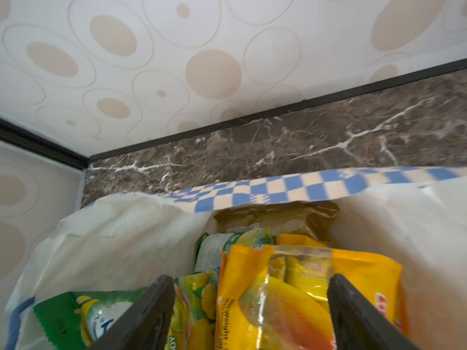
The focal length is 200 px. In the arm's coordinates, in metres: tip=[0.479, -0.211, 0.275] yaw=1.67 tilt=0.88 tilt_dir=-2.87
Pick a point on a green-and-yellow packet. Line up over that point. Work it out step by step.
Green-and-yellow packet: pixel (69, 318)
Spot straight below the gripper: (265, 278)
Offset right in the picture: about -0.122 m
Offset up in the picture: about -0.019 m
Picture right, in the arm's axes = (cos(yaw), sin(yaw)) = (cos(1.67), sin(1.67)) = (-0.099, 0.995)
Picture up, in the arm's axes = (-sin(yaw), cos(yaw)) = (-0.995, -0.099)
Move = offset right * picture right + offset up * picture up = -0.122 * (-0.099, 0.995) + (-0.019) * (-0.995, -0.099) = (0.031, -0.120) m
New position = tip + move = (0.479, -0.211) + (0.031, -0.120) = (0.510, -0.331) m
Distance to move = sqrt(0.031^2 + (-0.120)^2) = 0.124 m
Lined up before the move (within 0.02 m)? 0.124 >= 0.02, so no
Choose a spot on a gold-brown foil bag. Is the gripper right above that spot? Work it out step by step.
Gold-brown foil bag: pixel (275, 217)
Spot straight below the gripper: (265, 278)
Offset right in the picture: about 0.001 m
Offset up in the picture: about 0.072 m
Picture right, in the arm's axes = (cos(yaw), sin(yaw)) = (cos(1.67), sin(1.67)) = (-0.099, 0.995)
Picture up, in the arm's axes = (-sin(yaw), cos(yaw)) = (-0.995, -0.099)
Move = offset right * picture right + offset up * picture up = 0.001 * (-0.099, 0.995) + 0.072 * (-0.995, -0.099) = (-0.072, -0.006) m
New position = tip + move = (0.479, -0.211) + (-0.072, -0.006) = (0.407, -0.217) m
Distance to move = sqrt((-0.072)^2 + (-0.006)^2) = 0.072 m
Lined up (within 0.02 m)? 0.072 >= 0.02, so no
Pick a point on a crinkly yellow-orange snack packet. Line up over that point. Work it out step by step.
Crinkly yellow-orange snack packet: pixel (278, 306)
Spot straight below the gripper: (265, 278)
Offset right in the picture: about 0.008 m
Offset up in the picture: about -0.017 m
Picture right, in the arm's axes = (cos(yaw), sin(yaw)) = (cos(1.67), sin(1.67)) = (-0.099, 0.995)
Picture up, in the arm's axes = (-sin(yaw), cos(yaw)) = (-0.995, -0.099)
Move = offset right * picture right + offset up * picture up = 0.008 * (-0.099, 0.995) + (-0.017) * (-0.995, -0.099) = (0.016, 0.010) m
New position = tip + move = (0.479, -0.211) + (0.016, 0.010) = (0.495, -0.201) m
Distance to move = sqrt(0.016^2 + 0.010^2) = 0.019 m
Lined up before the move (within 0.02 m)? 0.019 < 0.02, so yes
